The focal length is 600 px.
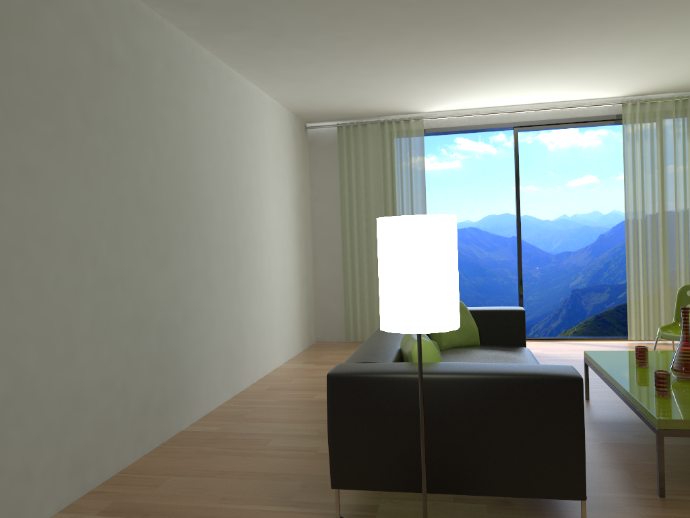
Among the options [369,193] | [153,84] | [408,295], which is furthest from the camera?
[369,193]

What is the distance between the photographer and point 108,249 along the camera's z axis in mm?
3126

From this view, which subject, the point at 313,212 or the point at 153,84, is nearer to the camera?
the point at 153,84

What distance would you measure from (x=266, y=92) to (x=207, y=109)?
1.39 m

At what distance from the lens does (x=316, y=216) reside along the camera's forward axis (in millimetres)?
7239

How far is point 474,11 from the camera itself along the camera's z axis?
3860 mm

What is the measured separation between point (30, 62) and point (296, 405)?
2801 mm

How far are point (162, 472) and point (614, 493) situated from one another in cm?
221

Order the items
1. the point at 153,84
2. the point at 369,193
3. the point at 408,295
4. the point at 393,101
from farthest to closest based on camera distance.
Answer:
1. the point at 369,193
2. the point at 393,101
3. the point at 153,84
4. the point at 408,295

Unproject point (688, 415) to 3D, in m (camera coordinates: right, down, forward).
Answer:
(1.52, 0.69, 2.65)

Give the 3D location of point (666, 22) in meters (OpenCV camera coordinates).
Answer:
(2.25, -1.66, 4.20)

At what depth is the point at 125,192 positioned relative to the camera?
330 cm

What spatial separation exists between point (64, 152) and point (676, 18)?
13.1 feet

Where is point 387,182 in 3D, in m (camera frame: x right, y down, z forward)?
(0.49, -0.88, 6.91)

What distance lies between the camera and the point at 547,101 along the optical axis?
21.2 ft

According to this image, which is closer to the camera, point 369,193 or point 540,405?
point 540,405

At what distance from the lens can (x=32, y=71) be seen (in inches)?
103

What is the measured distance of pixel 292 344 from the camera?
631 cm

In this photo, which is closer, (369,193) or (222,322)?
(222,322)

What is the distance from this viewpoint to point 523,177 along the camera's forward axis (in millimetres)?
12693

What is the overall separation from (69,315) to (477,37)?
332cm

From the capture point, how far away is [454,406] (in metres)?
2.36

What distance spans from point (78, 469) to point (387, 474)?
1499 mm
